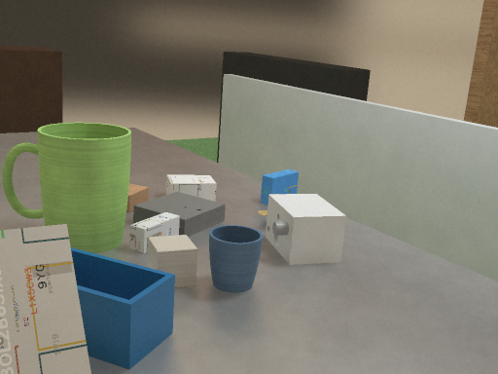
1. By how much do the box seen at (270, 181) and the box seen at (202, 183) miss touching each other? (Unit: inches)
2.6 in
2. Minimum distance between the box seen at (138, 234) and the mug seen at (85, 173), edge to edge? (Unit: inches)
0.5 in
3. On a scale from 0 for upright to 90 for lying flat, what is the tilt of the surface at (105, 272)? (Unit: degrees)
0°
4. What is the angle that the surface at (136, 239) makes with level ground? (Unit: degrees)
90°
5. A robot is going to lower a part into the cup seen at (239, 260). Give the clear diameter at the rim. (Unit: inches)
1.8 in
